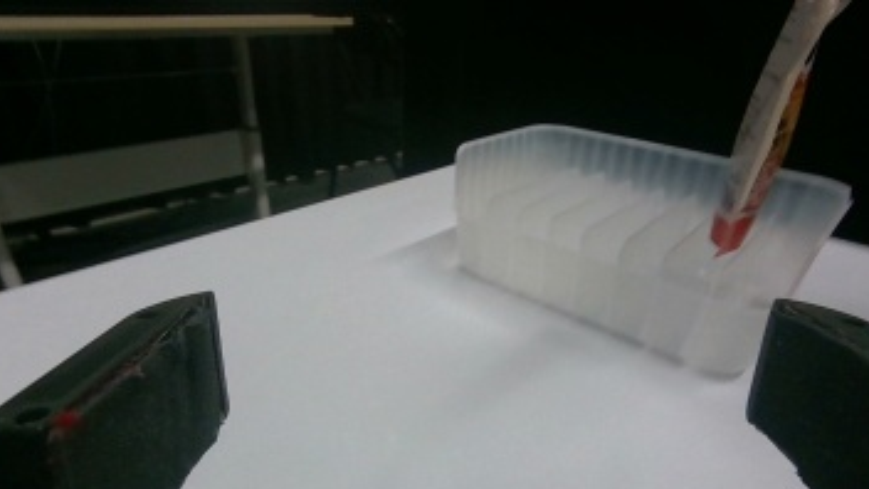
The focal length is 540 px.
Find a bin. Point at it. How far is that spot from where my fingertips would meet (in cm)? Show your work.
Where the fingertips would meet: at (482, 332), depth ≈ 11.4 cm
Bin: at (603, 248), depth ≈ 32.8 cm
Ahead = object depth - fingertip depth = 32.8 - 11.4 = 21.4 cm
Right of the fingertips ≈ 9.2 cm
Down from the fingertips ≈ -3.7 cm
Distance = √(ahead² + right² + down²) = √(21.4² + 9.2² + (-3.7)²) = 23.6 cm
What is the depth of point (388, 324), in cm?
35.2
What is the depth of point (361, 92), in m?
2.629
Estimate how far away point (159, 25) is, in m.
1.054
